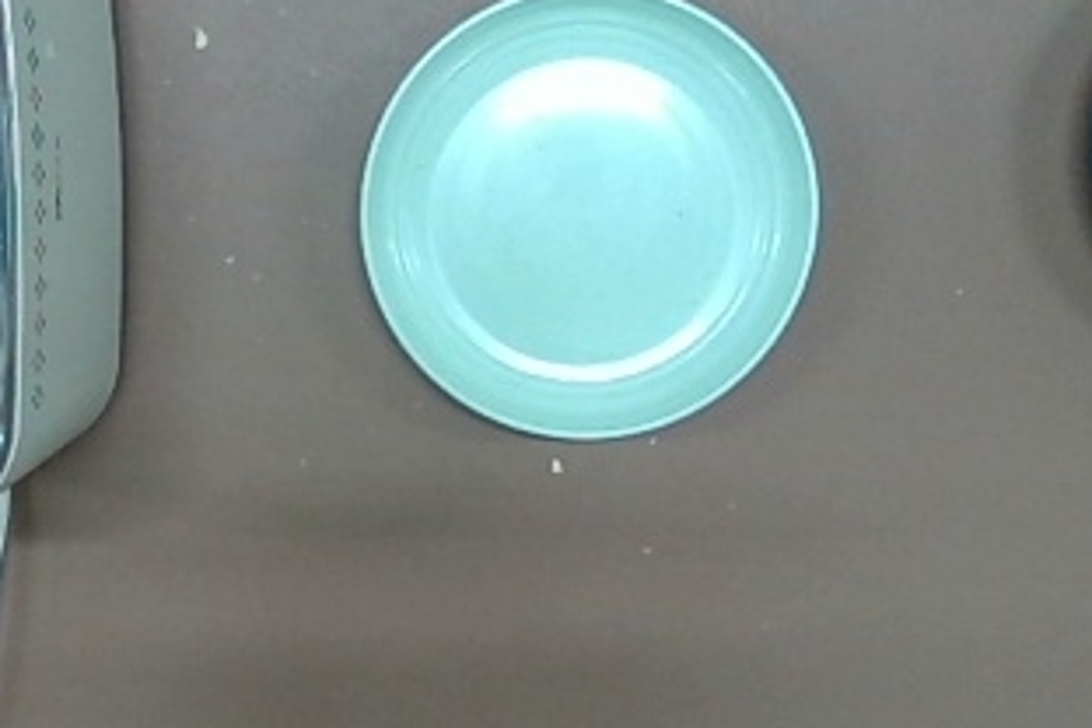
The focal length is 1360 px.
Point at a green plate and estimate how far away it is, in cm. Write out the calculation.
Position in the image: (586, 215)
Endpoints: (428, 372), (750, 51)
Size in the image = sqrt((750 - 428)^2 + (372 - 51)^2) = 455 px
Real size ≈ 19.7 cm
Distance from the camera = focal length * real size / size in the image = 1360 * 19.7 / 455 = 58.9 cm
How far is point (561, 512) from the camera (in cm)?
62.9
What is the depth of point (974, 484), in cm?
62.0
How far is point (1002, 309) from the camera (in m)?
0.611
